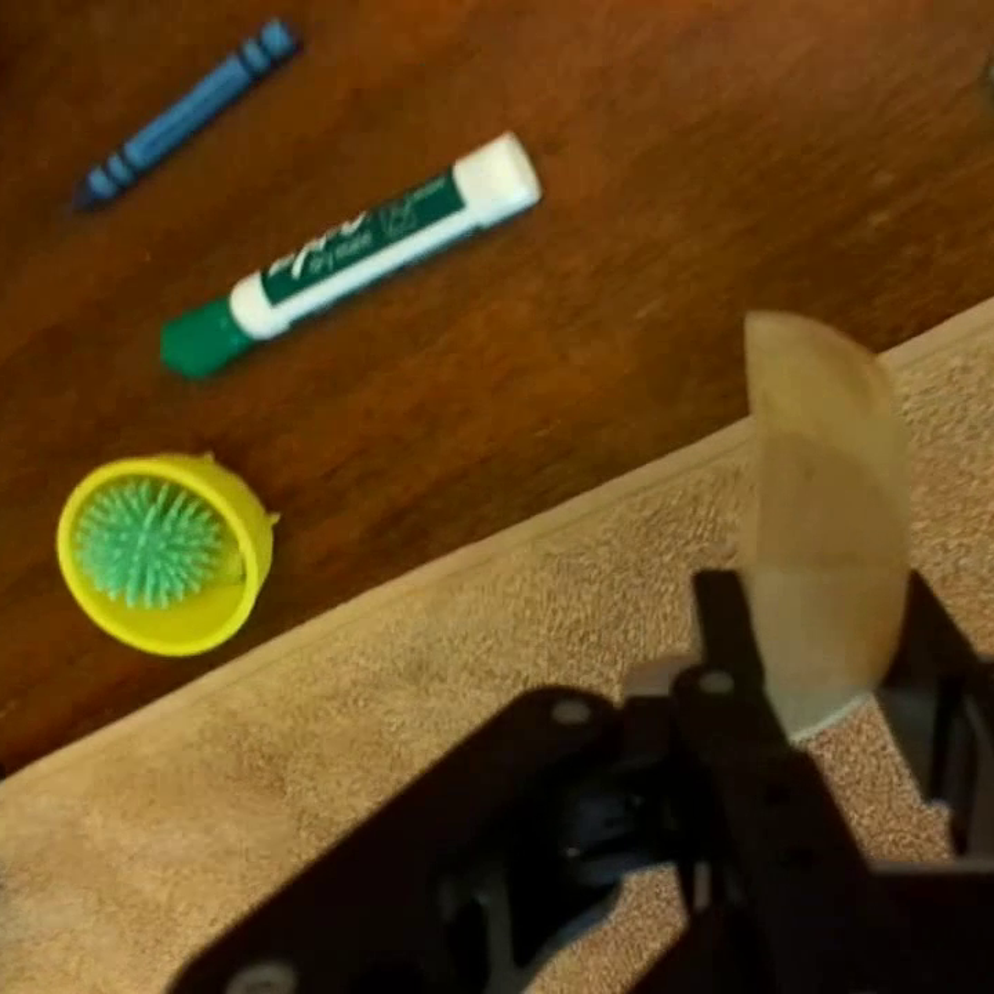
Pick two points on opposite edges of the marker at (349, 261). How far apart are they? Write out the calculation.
Real size: about 12.4 cm
Opposite edges: (164, 362), (530, 163)
Size in pixels = sqrt((530 - 164)^2 + (362 - 163)^2) = 417 px
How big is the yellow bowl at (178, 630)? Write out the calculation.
Real size: about 6.3 cm
Opposite edges: (58, 554), (271, 554)
Size in pixels = 271 - 58 = 213 px
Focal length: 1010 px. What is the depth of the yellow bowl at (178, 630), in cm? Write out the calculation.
Depth = focal length * real size / size in pixels = 1010 * 6.3 / 213 = 29.9 cm
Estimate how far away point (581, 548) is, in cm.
32.0
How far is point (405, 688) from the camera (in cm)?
34.4
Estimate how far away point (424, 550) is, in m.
0.33
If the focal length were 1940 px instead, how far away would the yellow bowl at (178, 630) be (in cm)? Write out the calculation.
Depth = focal length * real size / size in pixels = 1940 * 6.3 / 213 = 57.4 cm
